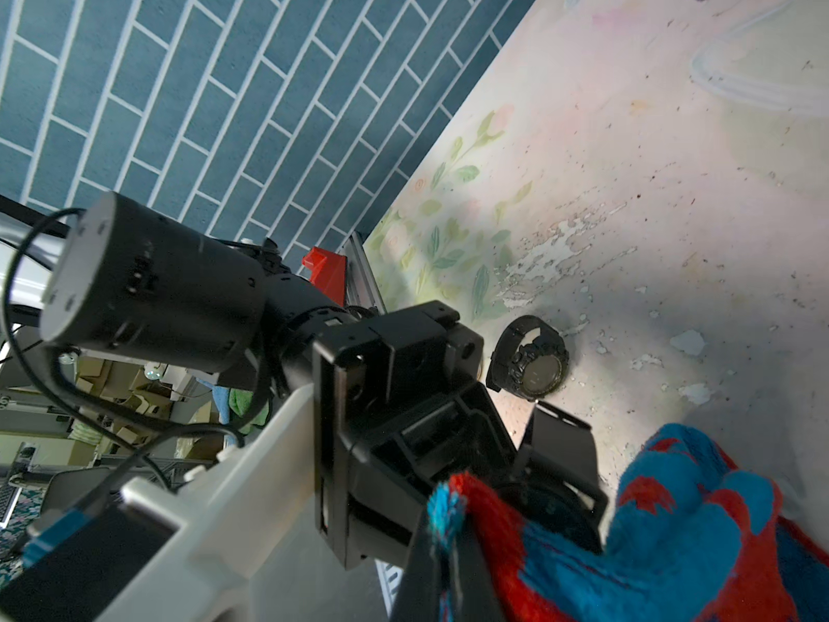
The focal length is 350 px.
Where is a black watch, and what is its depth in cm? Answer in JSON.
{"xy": [530, 368], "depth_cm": 30.0}
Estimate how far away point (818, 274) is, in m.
0.224
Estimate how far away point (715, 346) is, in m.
0.250
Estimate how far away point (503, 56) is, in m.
0.525
